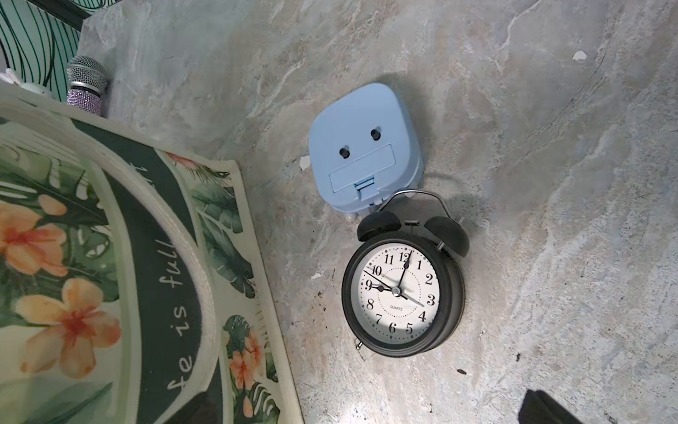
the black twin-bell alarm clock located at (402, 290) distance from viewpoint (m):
0.221
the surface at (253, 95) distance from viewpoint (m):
0.387
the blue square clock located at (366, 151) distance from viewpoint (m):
0.258
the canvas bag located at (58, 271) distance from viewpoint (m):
0.175
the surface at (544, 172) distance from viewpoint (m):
0.223
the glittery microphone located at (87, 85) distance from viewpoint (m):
0.540
